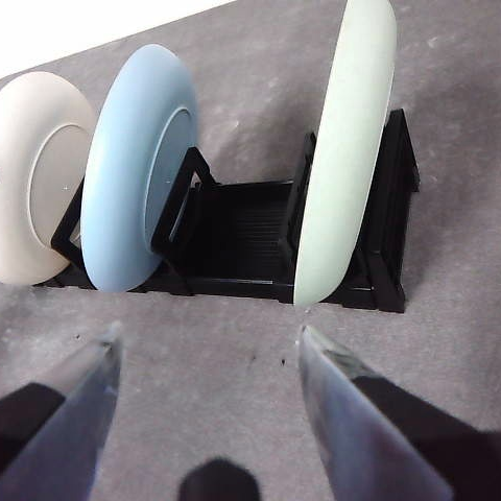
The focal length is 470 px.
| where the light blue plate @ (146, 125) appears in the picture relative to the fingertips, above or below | above |
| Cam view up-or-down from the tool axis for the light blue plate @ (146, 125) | up |
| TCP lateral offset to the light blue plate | left 4.2 cm |
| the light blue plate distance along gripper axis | 19.9 cm |
